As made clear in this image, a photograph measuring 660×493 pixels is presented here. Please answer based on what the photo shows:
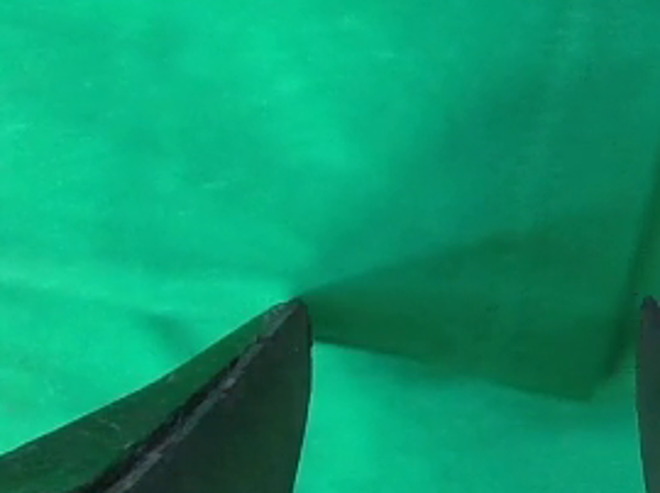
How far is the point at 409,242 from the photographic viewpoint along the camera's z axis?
15.8 cm

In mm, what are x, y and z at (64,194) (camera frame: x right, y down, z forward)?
(-43, -9, 170)

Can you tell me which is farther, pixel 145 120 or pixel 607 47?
pixel 145 120

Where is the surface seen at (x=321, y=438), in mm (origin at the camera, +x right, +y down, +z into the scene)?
(-1, 34, 176)

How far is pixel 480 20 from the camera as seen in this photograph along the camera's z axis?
139mm

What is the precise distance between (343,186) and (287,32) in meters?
0.026

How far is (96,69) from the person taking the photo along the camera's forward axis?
6.37 inches

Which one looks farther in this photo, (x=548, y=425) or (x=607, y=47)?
(x=548, y=425)

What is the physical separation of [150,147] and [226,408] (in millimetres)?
65

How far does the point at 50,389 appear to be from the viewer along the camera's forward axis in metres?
0.188

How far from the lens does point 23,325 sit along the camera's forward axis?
185mm

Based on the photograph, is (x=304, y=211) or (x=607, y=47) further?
(x=304, y=211)

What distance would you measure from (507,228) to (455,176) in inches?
0.46

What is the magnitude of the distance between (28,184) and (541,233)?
0.086 meters

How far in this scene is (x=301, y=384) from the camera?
0.150 m

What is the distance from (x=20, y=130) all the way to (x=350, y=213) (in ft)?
0.184

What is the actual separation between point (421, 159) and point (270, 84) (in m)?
0.026

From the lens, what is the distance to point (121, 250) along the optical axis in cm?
17.3

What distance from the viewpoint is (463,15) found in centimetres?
13.9

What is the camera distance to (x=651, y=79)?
0.447 ft

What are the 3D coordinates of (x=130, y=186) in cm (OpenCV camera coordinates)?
(-3.2, -1.0, 16.7)
